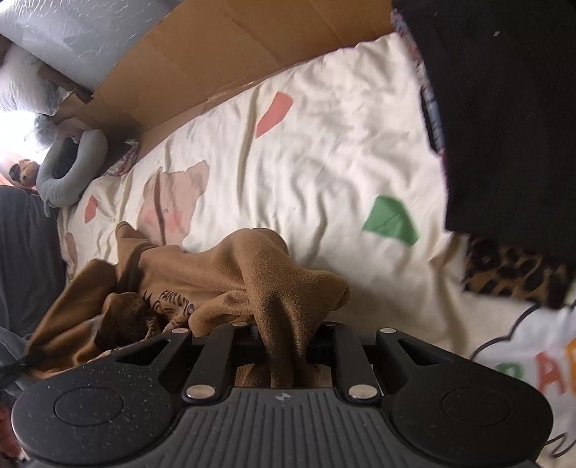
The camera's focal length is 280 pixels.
Tell me how far into the scene point (84, 129) sits, measured from the camera. Use mm.

About 653 millimeters

What's the distance from my viewpoint to point (486, 313)? Use mm.

About 159 millimeters

Does point (351, 19) appear deeper in the image than point (422, 70)? True or false?

True

Find the depth of point (490, 353). Use mm.

About 149 millimeters

